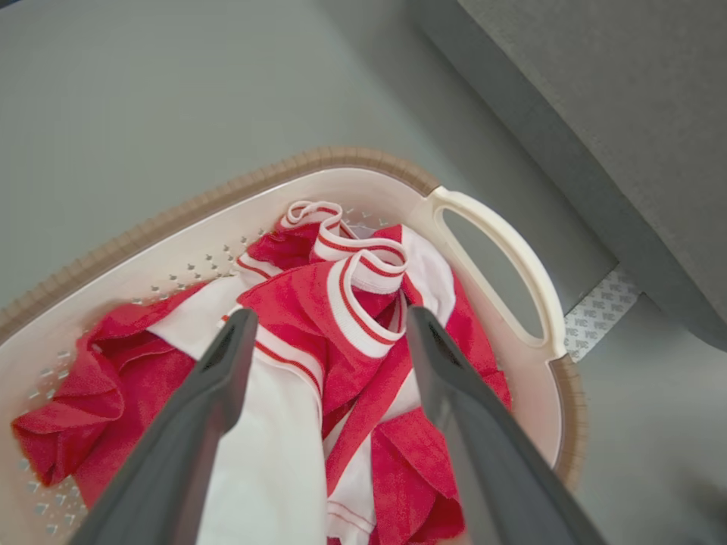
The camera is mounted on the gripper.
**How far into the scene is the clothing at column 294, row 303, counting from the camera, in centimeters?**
about 20.7 cm

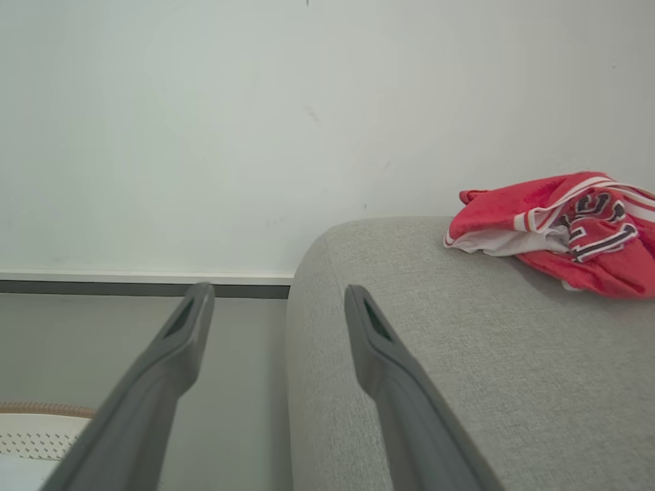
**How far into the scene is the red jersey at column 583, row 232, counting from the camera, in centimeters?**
about 29.0 cm

